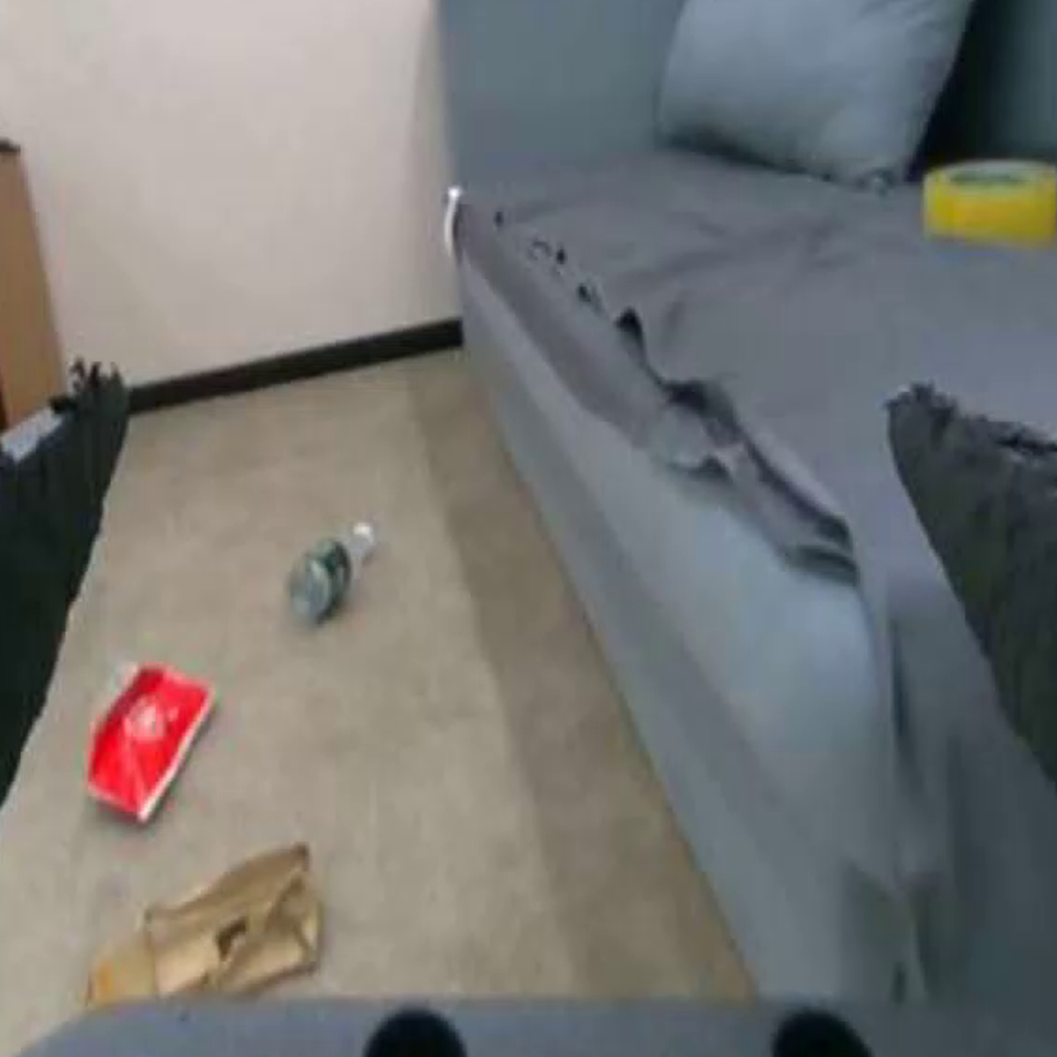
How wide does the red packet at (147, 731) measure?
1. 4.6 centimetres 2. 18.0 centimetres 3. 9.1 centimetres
3. 9.1 centimetres
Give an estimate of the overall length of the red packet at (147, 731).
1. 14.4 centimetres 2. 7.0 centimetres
1. 14.4 centimetres
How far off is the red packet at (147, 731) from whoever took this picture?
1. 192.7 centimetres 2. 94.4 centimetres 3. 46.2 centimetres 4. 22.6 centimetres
2. 94.4 centimetres
